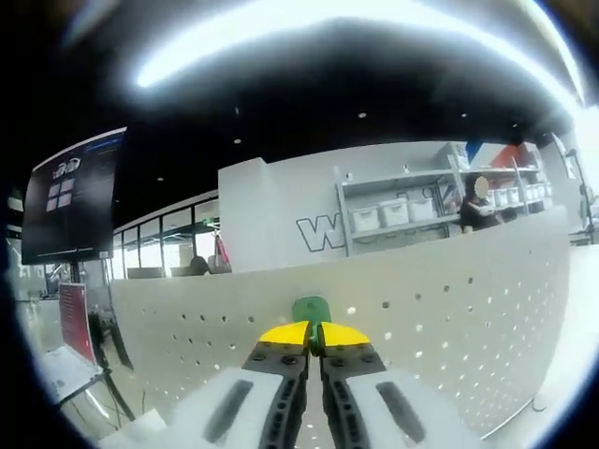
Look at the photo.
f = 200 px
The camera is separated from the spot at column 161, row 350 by 0.5 ft.
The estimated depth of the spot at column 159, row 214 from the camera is 12.0 ft.
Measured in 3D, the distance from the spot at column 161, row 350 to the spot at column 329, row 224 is 8.4 ft.
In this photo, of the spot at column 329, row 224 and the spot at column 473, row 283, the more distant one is the spot at column 329, row 224.
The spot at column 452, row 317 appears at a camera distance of 0.4 ft.
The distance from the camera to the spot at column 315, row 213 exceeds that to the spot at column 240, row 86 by 4.0 ft.
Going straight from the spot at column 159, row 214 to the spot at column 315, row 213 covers 12.3 ft.
